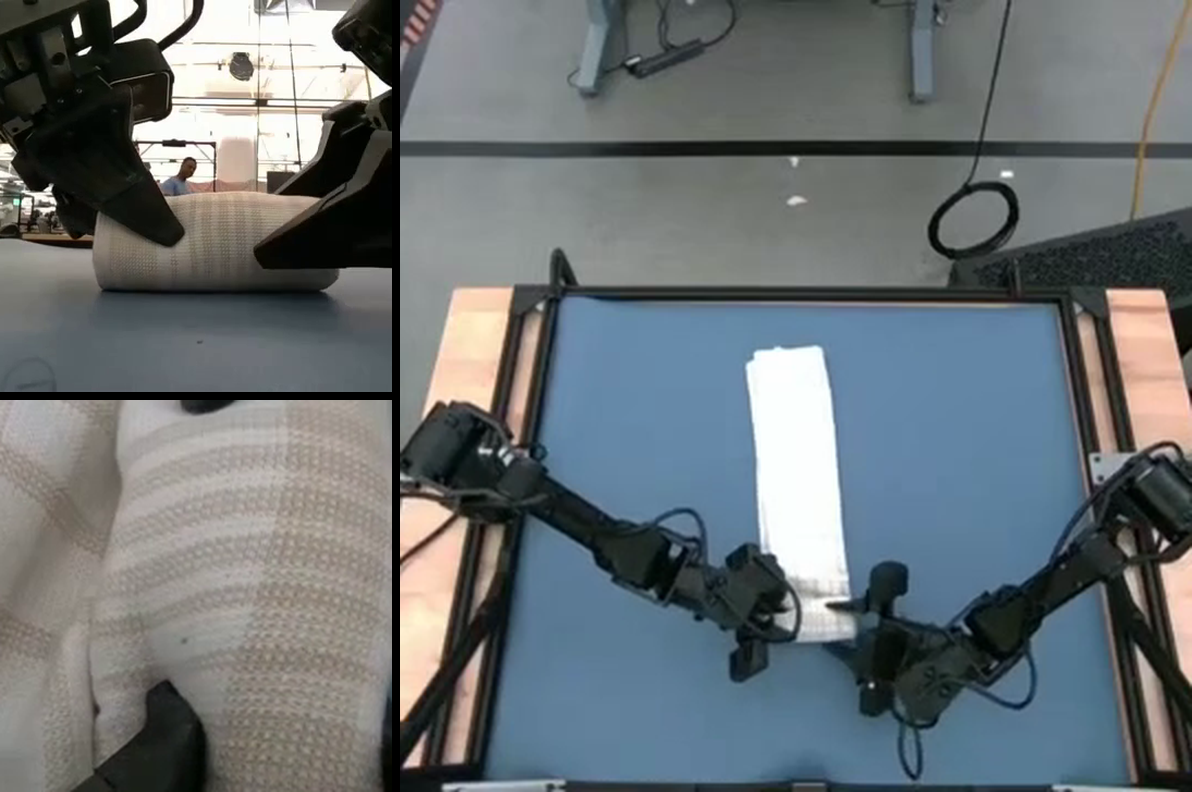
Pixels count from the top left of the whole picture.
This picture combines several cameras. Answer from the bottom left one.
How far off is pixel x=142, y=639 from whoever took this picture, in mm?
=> Looks like 105 millimetres.
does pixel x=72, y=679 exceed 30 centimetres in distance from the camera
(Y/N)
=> N
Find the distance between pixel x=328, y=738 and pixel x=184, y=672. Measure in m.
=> They're about 0.026 metres apart.
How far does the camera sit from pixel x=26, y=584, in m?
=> It's roughly 0.116 metres from the lens.
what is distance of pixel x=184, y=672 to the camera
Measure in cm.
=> It's roughly 9.7 centimetres from the lens.
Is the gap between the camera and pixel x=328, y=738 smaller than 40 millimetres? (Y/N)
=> N
